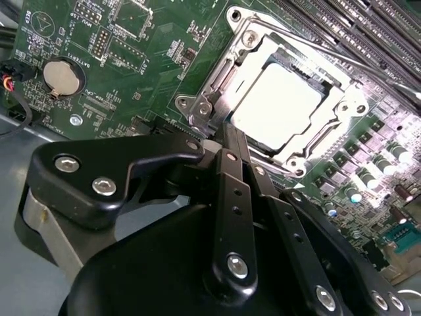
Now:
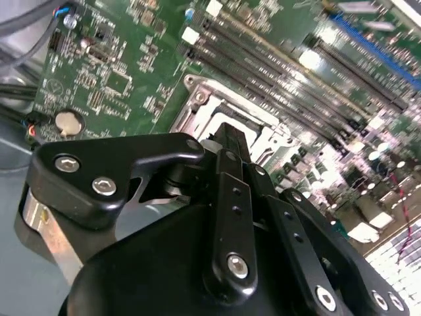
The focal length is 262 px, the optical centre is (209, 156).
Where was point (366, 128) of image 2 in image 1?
out of view
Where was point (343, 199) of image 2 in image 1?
[417, 190]
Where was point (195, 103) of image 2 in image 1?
[241, 50]
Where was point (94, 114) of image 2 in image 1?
[98, 66]
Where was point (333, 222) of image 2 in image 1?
[403, 221]
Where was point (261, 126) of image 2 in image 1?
[328, 86]
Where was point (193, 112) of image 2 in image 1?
[237, 64]
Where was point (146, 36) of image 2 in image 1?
out of view
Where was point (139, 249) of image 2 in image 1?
on the gripper
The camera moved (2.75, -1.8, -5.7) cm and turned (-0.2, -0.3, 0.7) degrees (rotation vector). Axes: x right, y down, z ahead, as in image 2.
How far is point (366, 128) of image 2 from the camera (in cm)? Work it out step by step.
Same point in image 1: out of view, so can't triangulate
Depth ≈ 19.4 cm
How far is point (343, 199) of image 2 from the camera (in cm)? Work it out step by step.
Same point in image 1: (417, 190)
Lens distortion: small
With the camera's turn undone = (417, 190) rotated by (0.2, 0.3, -0.7) degrees = (420, 187)
Shift in x = 420 − 343 = 77 px
Pixels from centre = 420 − 209 = 211 px
Depth = (focal length × move right − pixels from centre × move ahead) ÷ shift = (262 × 2.75 − 211 × (-5.7)) ÷ 77 = (720.5 − (-1202.7)) ÷ 77 = 1923.2 ÷ 77 = 25.0 cm
